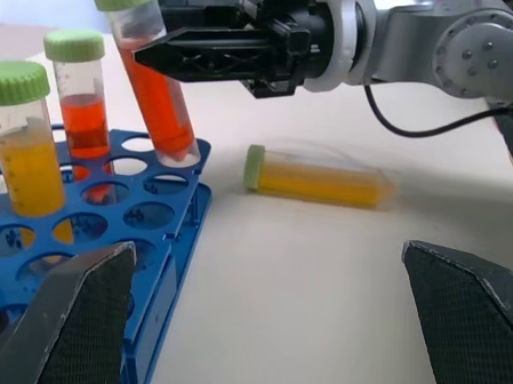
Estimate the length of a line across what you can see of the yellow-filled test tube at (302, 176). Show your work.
Real size ≈ 12.1 cm
Edges: (244, 167), (392, 192)
Size in pixels = √((392 - 244)² + (192 - 167)²) = 150 px
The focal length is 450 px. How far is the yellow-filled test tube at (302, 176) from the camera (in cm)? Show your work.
Depth = focal length × real size / size in pixels = 450 × 12.1 / 150 = 36.3 cm
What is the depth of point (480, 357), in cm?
7.2
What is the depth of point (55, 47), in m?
0.271
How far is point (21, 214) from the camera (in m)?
0.247
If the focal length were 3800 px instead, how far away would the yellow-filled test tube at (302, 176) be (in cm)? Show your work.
Depth = focal length × real size / size in pixels = 3800 × 12.1 / 150 = 306.5 cm
